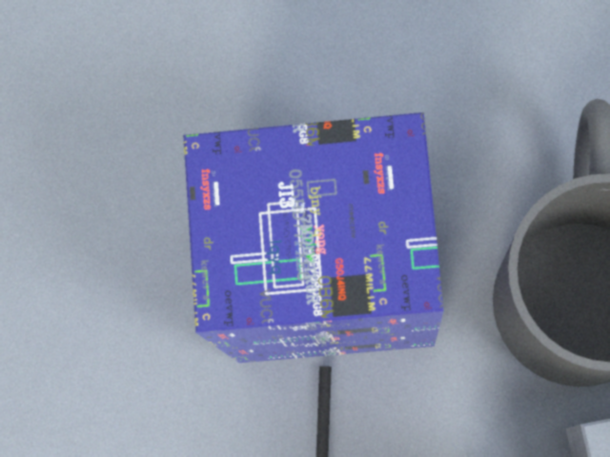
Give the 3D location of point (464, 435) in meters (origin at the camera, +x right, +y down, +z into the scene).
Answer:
(0.064, 0.083, 0.530)

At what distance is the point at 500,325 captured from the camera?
0.521 m

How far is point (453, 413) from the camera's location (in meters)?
0.532

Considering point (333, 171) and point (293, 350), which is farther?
point (293, 350)

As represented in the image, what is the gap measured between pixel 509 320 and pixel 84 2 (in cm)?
23.4

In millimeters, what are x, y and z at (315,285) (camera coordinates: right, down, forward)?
(4, 18, 425)

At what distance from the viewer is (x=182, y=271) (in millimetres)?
551

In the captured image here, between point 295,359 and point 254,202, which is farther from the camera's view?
point 295,359

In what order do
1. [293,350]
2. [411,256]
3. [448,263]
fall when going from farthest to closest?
[448,263] → [293,350] → [411,256]

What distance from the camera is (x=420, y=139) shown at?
0.432 metres

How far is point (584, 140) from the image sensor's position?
1.688 ft

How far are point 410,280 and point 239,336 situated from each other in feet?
0.209

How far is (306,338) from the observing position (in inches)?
18.47

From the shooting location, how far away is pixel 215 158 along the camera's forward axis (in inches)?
17.15

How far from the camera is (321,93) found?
1.840 feet

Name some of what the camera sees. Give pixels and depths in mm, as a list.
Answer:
- mug (563, 269): 536 mm

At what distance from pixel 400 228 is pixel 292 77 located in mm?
155

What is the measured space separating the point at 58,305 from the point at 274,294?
0.516 ft
